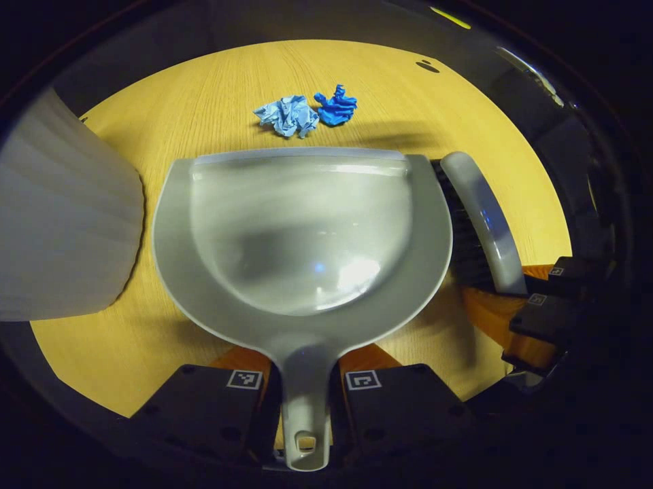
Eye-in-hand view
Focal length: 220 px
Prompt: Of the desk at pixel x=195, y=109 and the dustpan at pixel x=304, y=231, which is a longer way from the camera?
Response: the desk

